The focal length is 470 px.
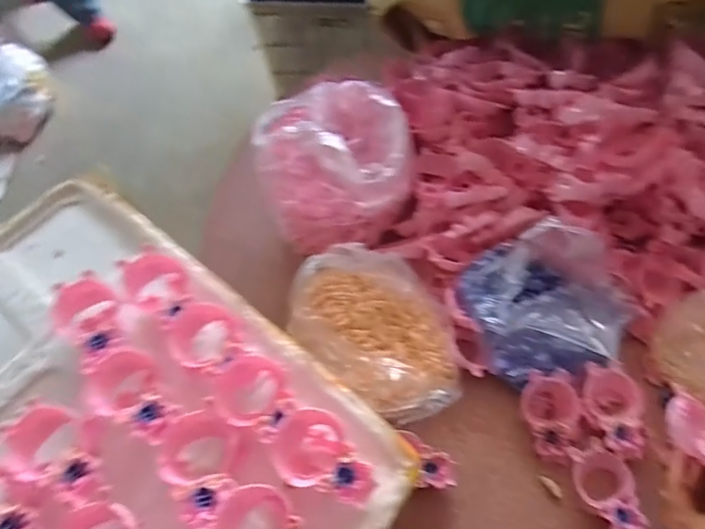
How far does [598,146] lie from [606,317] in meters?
0.219

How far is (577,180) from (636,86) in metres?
0.173

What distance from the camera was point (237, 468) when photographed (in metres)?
0.407

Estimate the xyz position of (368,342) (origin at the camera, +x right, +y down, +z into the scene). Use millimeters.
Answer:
(20, 96, 577)

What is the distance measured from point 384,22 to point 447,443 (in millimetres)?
726

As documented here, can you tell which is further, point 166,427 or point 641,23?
point 641,23

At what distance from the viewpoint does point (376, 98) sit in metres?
0.626

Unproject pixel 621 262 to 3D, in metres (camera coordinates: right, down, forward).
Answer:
(0.371, -0.003, 0.617)

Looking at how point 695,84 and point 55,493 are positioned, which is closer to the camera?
point 55,493

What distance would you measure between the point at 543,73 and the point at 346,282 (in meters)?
0.409

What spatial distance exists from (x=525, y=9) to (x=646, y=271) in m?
0.387

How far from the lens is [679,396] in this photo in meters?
0.438

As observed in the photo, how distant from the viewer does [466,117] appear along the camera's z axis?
27.39 inches

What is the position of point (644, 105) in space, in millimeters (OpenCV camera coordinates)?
(404, -220, 619)

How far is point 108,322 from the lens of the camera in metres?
0.516

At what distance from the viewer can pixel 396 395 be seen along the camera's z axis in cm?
53.3

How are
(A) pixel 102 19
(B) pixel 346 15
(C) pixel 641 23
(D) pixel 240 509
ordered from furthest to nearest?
(A) pixel 102 19
(B) pixel 346 15
(C) pixel 641 23
(D) pixel 240 509

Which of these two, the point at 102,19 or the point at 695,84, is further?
the point at 102,19

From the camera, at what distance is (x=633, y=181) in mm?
570

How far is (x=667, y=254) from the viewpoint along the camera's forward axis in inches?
23.87

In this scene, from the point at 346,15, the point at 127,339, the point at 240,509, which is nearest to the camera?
the point at 240,509

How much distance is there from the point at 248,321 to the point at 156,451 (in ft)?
0.443

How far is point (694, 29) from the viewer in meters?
0.557
